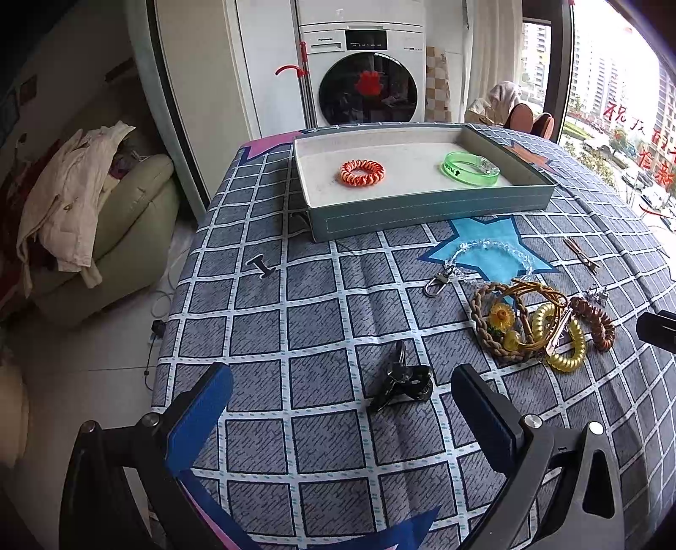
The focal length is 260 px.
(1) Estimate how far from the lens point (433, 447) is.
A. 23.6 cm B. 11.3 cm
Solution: B
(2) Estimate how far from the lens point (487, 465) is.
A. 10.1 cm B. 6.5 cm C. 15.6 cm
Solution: A
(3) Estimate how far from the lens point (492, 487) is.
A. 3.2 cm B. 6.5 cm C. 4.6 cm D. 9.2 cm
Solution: D
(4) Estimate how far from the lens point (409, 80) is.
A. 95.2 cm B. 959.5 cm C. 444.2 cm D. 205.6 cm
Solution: A
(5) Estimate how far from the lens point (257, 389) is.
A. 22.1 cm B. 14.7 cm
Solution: B
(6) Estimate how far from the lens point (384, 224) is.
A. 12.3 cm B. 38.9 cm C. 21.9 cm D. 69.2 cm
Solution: C
